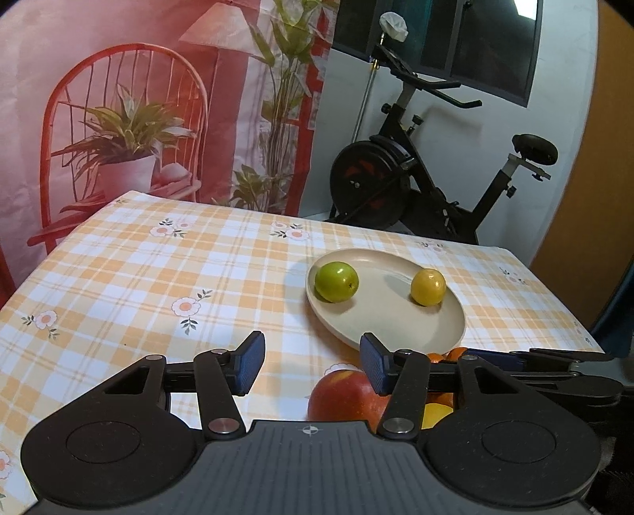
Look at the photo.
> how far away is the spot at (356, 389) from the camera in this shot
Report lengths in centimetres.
18.0 cm
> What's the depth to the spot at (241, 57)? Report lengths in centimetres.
60.2 cm
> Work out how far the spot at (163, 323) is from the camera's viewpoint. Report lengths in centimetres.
26.4 cm
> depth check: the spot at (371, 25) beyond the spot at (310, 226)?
Yep
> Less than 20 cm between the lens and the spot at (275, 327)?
Nope
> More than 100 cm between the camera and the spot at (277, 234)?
Nope
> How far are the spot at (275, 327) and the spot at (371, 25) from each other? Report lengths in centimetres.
195.8 cm
